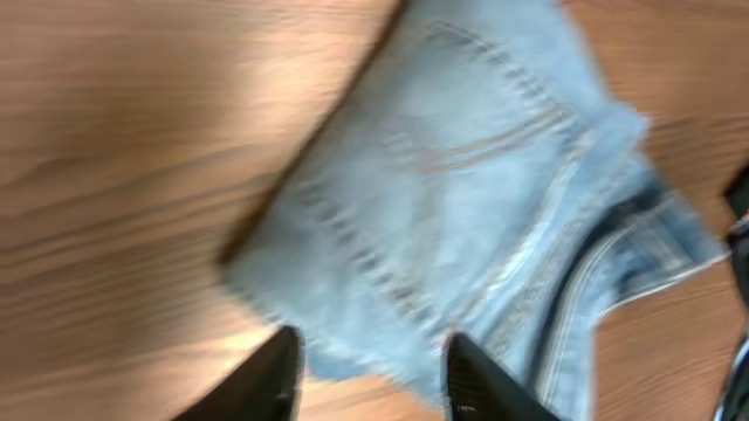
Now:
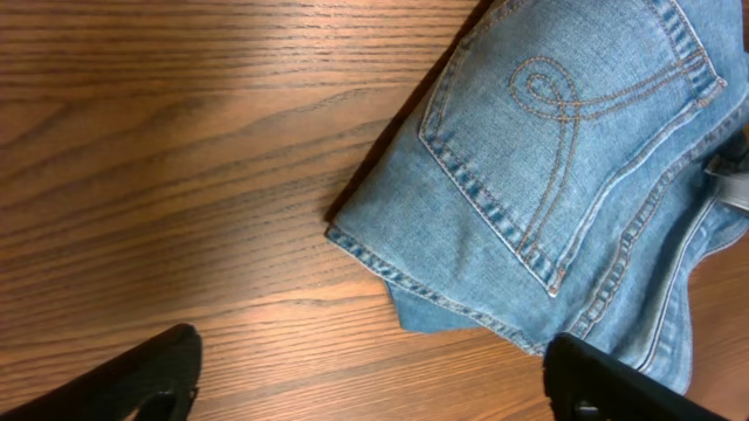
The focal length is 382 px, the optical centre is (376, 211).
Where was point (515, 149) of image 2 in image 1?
[382, 198]
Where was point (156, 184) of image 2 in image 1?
[33, 239]
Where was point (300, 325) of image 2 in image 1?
[199, 379]
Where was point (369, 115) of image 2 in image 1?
[258, 168]
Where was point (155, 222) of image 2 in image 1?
[32, 278]
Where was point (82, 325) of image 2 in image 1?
out of view
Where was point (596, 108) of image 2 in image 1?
[460, 160]
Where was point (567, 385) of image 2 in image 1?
on the gripper
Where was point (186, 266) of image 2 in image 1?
[69, 321]
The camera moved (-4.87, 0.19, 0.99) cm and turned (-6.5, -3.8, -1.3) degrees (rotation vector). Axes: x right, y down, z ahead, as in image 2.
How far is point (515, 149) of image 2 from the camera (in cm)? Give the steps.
Match in image 1: (382, 198)
Lens distortion: small
With the camera's turn undone = (382, 198) rotated by (6.5, 3.8, 1.3) degrees = (408, 155)
Shift in x = 408 - 515 = -107 px
Pixels from centre = 408 - 376 = 32 px
Depth = (focal length * move right - pixels from centre * move ahead) / shift = (382 * (-4.87) - 32 * 0.99) / (-107) = (-1860.34 - 31.68) / (-107) = -1892.02 / (-107) = 17.7 cm
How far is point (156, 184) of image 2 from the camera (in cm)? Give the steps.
Match in image 1: (33, 239)
Lens distortion: small
With the camera's turn undone = (33, 239) rotated by (6.5, 3.8, 1.3) degrees = (76, 188)
Shift in x = 76 - 156 = -80 px
Pixels from centre = 76 - 376 = -300 px
Depth = (focal length * move right - pixels from centre * move ahead) / shift = (382 * (-4.87) - (-300) * 0.99) / (-80) = (-1860.34 - (-297)) / (-80) = -1563.34 / (-80) = 19.5 cm
